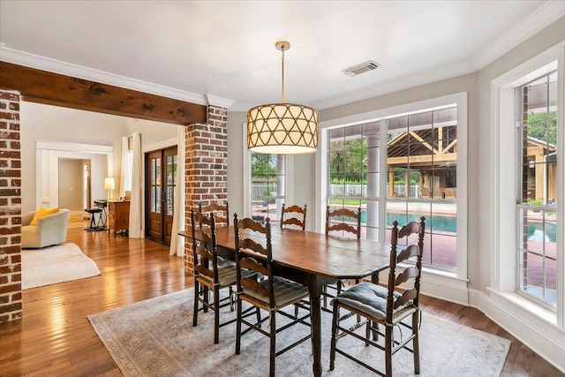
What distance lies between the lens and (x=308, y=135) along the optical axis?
7.52ft

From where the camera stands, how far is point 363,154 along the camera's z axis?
4.04m

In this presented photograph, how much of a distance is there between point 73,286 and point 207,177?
2.14 meters

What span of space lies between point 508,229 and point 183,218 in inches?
174

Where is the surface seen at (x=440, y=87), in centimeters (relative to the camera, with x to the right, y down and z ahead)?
(175, -112, 321)

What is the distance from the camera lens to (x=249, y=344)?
2.34 meters

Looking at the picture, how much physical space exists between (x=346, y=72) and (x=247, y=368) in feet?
9.63

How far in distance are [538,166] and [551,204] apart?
1.15 ft

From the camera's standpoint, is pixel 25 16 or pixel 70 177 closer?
pixel 25 16

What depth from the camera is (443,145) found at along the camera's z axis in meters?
3.33

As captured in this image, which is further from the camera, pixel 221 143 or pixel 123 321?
pixel 221 143

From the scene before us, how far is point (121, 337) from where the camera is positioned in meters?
2.42

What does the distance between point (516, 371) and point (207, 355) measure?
2.19 m

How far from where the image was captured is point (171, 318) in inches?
109

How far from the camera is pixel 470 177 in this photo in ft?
9.81

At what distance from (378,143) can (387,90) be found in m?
0.68

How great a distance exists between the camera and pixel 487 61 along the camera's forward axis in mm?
2727

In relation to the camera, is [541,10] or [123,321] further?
[123,321]

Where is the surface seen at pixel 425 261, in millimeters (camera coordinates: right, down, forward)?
(1753, 895, 3527)

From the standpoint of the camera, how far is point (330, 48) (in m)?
2.59

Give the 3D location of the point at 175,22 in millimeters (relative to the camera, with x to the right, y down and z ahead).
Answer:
(-810, -1254, 2182)

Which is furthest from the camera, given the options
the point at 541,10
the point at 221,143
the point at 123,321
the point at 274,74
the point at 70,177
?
the point at 70,177

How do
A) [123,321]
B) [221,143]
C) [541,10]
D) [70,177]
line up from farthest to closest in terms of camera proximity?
[70,177], [221,143], [123,321], [541,10]
